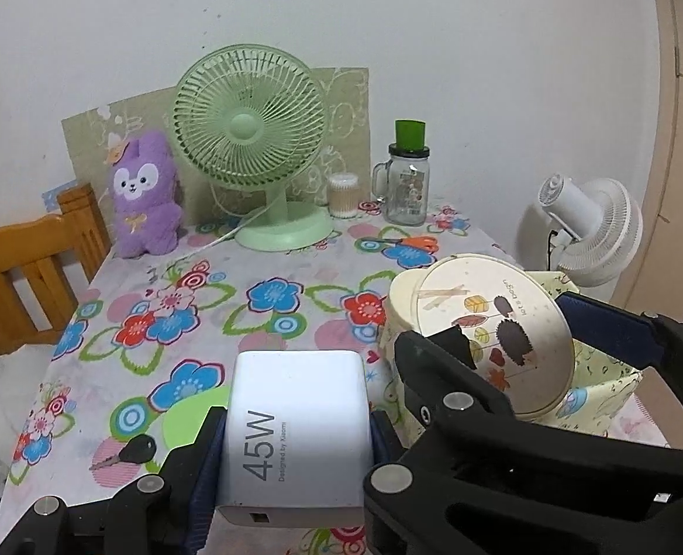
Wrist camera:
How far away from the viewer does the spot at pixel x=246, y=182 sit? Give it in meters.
0.494 m.

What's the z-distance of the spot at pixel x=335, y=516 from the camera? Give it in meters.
0.084 m.

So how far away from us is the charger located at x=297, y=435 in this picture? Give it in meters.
0.095 m.

